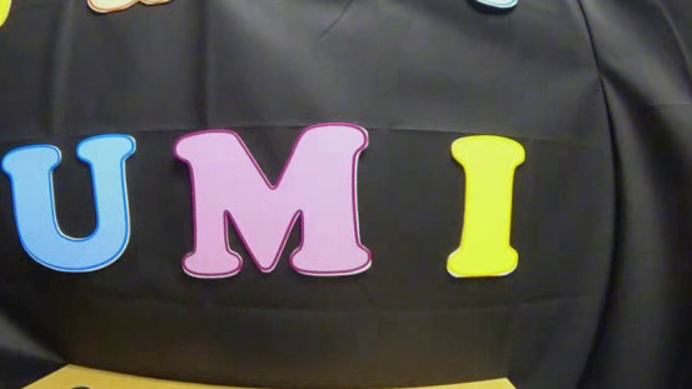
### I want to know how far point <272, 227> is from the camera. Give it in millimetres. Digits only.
729

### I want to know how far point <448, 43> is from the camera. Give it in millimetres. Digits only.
829

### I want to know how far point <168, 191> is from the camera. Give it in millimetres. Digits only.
717

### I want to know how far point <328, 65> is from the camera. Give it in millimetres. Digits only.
783

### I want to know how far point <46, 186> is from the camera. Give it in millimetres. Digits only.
666

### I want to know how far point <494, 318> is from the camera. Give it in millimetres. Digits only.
785

